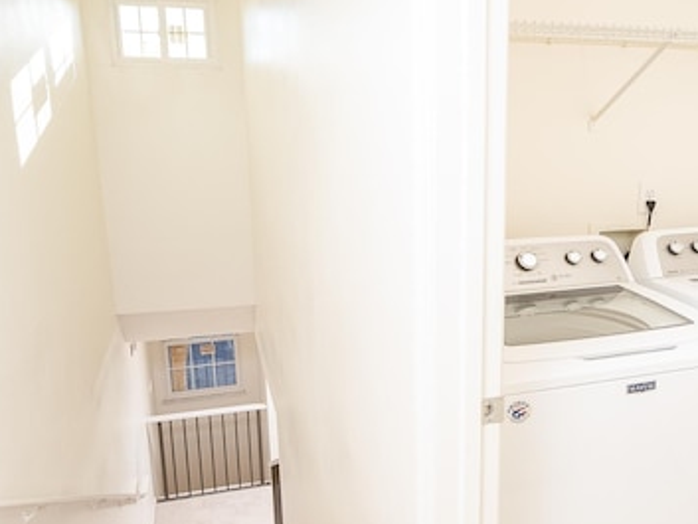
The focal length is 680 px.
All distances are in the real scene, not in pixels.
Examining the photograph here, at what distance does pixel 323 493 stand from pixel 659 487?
130 centimetres

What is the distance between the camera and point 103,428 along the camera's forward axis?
13.4ft

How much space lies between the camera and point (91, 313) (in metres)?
4.07

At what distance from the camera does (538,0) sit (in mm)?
2417

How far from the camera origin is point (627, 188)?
2605 mm

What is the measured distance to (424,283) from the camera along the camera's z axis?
1.23m

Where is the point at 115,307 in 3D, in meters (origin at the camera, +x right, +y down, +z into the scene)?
(-1.58, 0.32, 4.90)

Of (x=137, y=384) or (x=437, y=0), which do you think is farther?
(x=137, y=384)

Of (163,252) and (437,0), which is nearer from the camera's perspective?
(437,0)

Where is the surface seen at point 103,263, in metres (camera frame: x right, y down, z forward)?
(-1.56, 0.02, 4.61)

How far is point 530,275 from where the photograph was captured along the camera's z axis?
2200mm

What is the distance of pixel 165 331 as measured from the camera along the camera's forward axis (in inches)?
205

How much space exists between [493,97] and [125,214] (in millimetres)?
4032

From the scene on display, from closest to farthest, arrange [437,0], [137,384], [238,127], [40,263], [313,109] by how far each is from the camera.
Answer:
[437,0]
[313,109]
[40,263]
[238,127]
[137,384]

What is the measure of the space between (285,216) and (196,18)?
2242 millimetres

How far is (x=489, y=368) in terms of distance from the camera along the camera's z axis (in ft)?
4.22

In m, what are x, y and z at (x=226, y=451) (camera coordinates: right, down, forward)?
(-1.36, 2.16, 7.83)

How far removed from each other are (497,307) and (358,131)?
61 cm

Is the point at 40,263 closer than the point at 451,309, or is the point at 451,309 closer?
the point at 451,309

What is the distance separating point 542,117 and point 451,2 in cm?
148

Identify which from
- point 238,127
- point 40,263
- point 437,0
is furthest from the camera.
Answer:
point 238,127

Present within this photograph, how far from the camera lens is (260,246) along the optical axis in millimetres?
4529

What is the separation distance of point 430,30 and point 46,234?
2.44 metres
